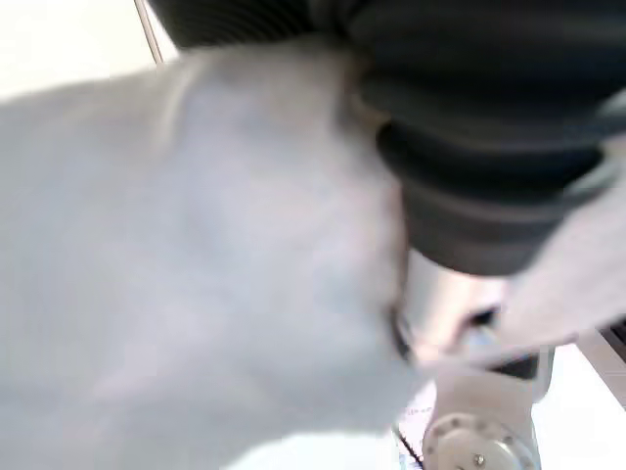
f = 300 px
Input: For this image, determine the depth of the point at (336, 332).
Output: 9.0 cm.
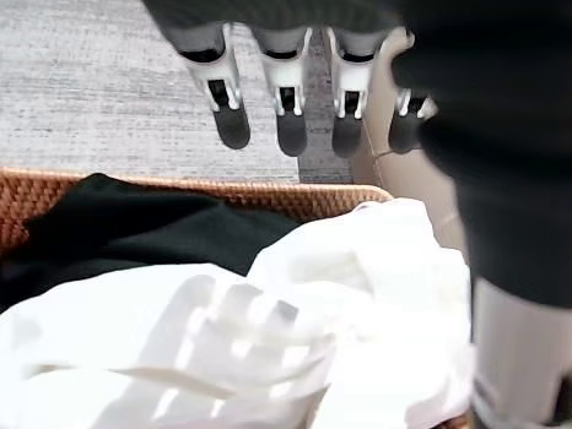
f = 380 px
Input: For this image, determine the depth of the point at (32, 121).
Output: 65.8 cm.
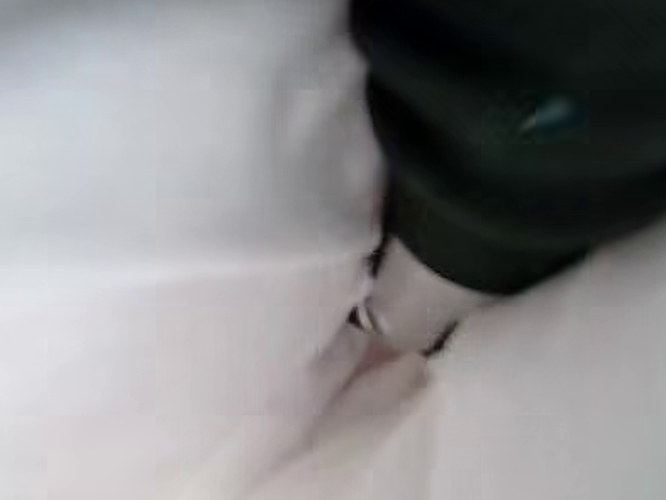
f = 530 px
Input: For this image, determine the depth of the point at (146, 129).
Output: 6.2 cm.
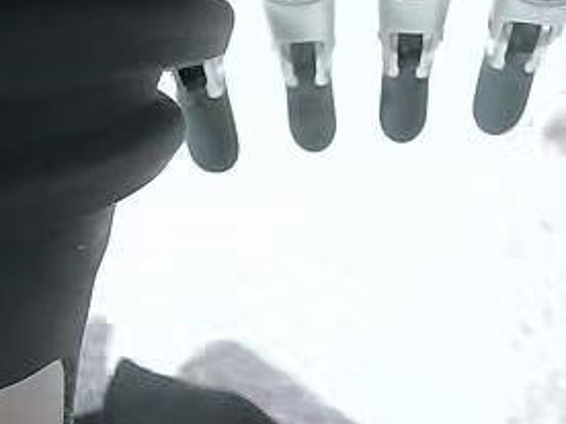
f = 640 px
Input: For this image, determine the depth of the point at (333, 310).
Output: 23.3 cm.
